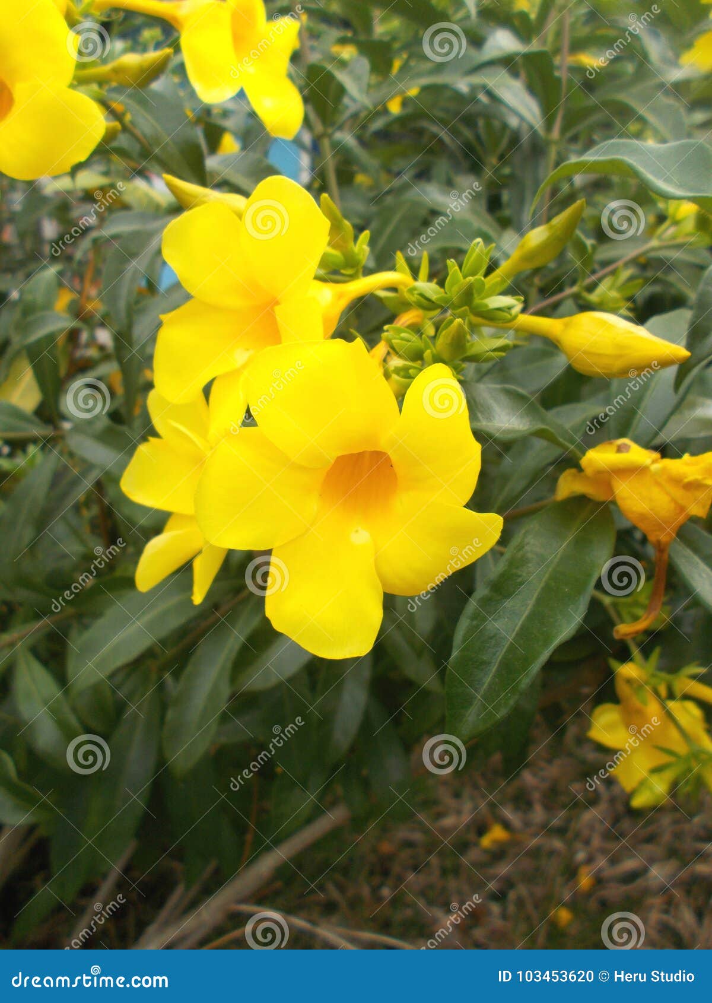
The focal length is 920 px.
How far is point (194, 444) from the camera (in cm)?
24.1
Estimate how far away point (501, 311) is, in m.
0.223
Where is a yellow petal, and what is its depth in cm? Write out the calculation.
Pixel: (321, 400)
Endpoints: (245, 378), (397, 418)
Span in pixels = √((397 − 245)² + (418 − 378)²) = 157 px
Physical span ≈ 3.4 cm
Distance from the camera = focal length × physical span / span in pixels = 920 × 3.4 / 157 = 19.9 cm
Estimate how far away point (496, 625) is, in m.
0.223
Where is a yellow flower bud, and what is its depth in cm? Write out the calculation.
Pixel: (604, 344)
Endpoints: (515, 324), (688, 358)
Span in pixels = √((688 − 515)² + (358 − 324)²) = 176 px
Physical span ≈ 4.2 cm
Distance from the camera = focal length × physical span / span in pixels = 920 × 4.2 / 176 = 22.0 cm
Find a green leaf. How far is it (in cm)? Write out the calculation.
Pixel: (525, 613)
Endpoints: (450, 731), (592, 502)
Span in pixels = √((592 − 450)² + (731 − 502)²) = 269 px
Physical span ≈ 6.6 cm
Distance from the camera = focal length × physical span / span in pixels = 920 × 6.6 / 269 = 22.6 cm
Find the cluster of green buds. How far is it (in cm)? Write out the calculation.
Pixel: (464, 304)
Endpoints: (384, 368), (582, 210)
Span in pixels = √((582 − 384)² + (368 − 210)²) = 253 px
Physical span ≈ 6.2 cm
Distance from the camera = focal length × physical span / span in pixels = 920 × 6.2 / 253 = 22.5 cm
